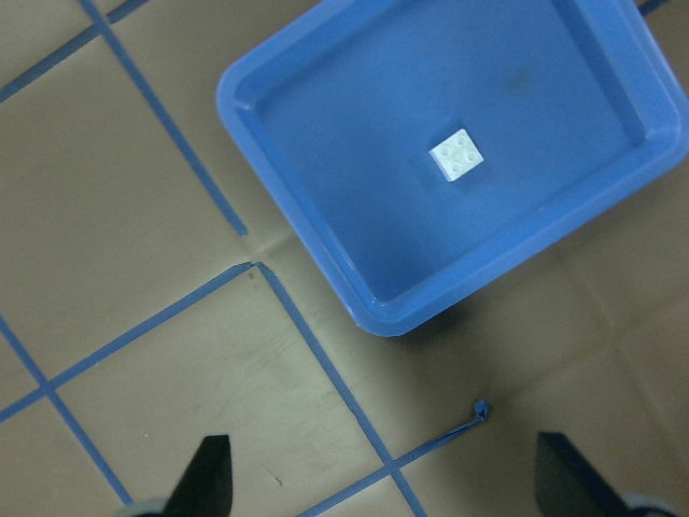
[request] What's the depth to the surface at <434, 254>? (Unit: centimetres)
[reply] 43.1 centimetres
[request] Give an estimate of the distance between the surface at <602, 448> and the surface at <365, 377>. (Unit: centimetres)
[reply] 22.0 centimetres
[request] Could you check if the surface at <577, 279> is closer to the camera than 80 centimetres?
[reply] yes
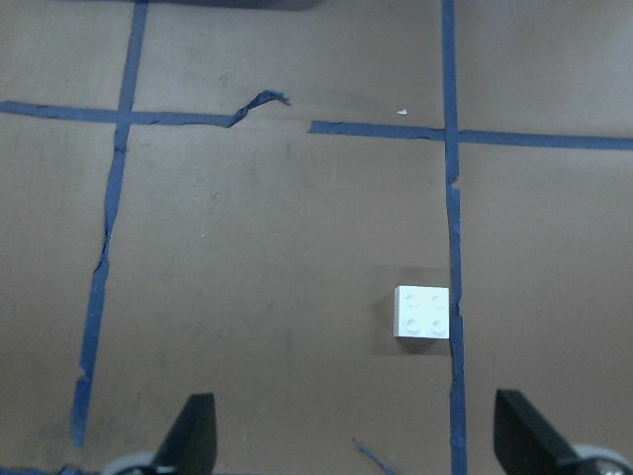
[request] What's the depth to the surface at <321, 25>? (Unit: centimetres)
[reply] 35.2 centimetres
[request] Give an estimate of the distance between the surface at <528, 191> and the surface at <424, 230>. (Unit: centimetres)
[reply] 8.2 centimetres
[request] Could you check if the surface at <492, 160> is closer to the camera than 14 centimetres?
[reply] no
